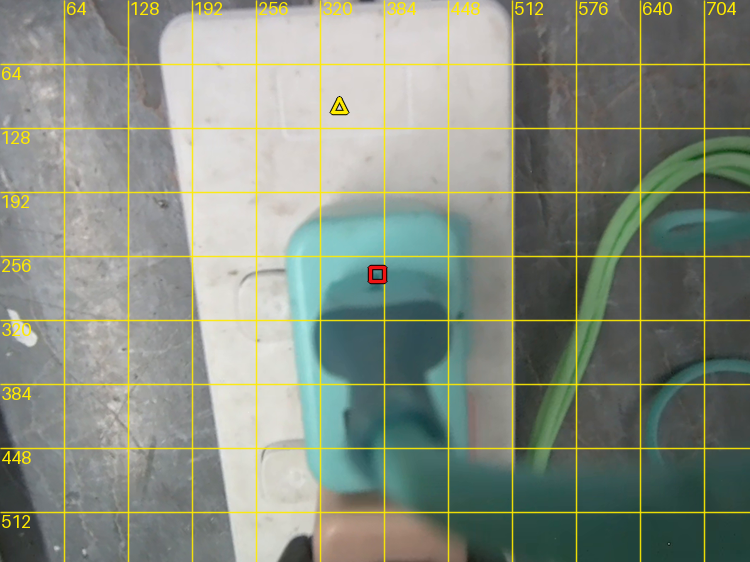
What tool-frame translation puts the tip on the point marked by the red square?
0.000 m left, 0.058 m up, 0.001 m back
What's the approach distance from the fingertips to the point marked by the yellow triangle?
about 0.049 m
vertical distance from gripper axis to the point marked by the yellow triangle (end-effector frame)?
0.073 m up
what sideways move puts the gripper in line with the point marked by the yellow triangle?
0.009 m left
